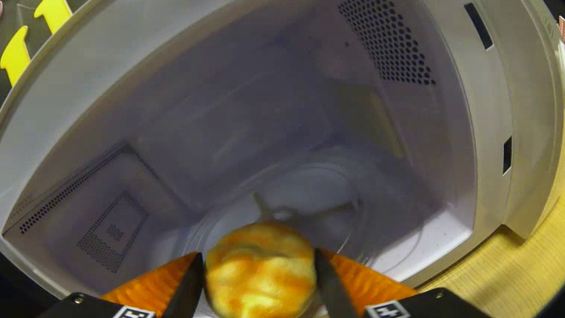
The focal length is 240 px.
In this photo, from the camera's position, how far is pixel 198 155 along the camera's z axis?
308 millimetres

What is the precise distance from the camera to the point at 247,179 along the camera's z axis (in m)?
0.326

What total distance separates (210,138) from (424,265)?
27.7cm

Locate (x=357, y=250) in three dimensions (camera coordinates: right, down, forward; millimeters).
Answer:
(57, 77, 162)

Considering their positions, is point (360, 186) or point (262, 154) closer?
point (360, 186)

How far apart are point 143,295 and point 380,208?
0.175m

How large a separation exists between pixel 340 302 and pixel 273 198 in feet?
0.608

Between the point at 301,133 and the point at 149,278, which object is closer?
the point at 149,278

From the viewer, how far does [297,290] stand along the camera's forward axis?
102 mm

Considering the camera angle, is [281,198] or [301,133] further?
[301,133]

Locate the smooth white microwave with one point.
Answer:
(236, 30)

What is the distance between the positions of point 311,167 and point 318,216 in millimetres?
84

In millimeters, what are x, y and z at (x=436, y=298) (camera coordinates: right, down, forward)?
(60, 59, 62)

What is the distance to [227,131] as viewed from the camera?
0.975 ft

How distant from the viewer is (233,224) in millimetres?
256

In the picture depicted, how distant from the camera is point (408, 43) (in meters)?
0.091

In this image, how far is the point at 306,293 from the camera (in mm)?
104

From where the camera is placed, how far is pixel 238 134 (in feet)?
0.987
